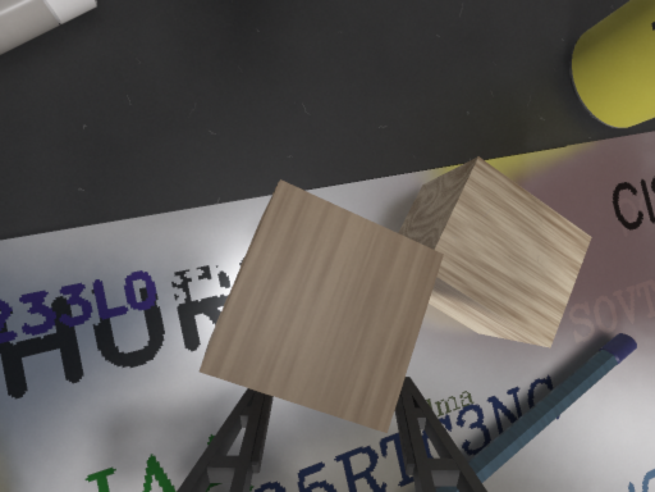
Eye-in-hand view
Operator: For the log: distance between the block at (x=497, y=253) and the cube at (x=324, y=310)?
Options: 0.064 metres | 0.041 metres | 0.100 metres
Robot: 0.064 metres
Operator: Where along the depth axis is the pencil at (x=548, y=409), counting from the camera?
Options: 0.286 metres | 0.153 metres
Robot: 0.153 metres
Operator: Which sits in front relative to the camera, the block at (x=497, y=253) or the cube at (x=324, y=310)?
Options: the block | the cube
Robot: the cube
